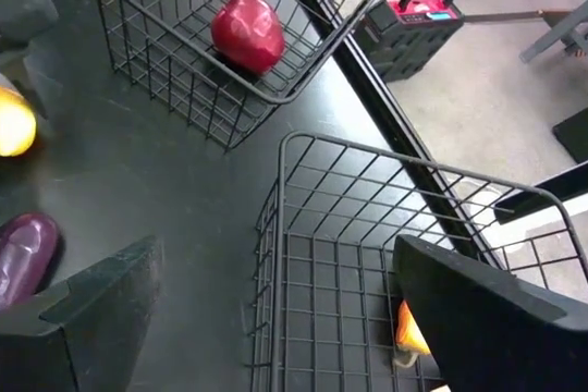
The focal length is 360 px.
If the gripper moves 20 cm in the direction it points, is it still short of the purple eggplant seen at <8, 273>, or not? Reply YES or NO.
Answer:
NO
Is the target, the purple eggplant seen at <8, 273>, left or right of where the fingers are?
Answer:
left
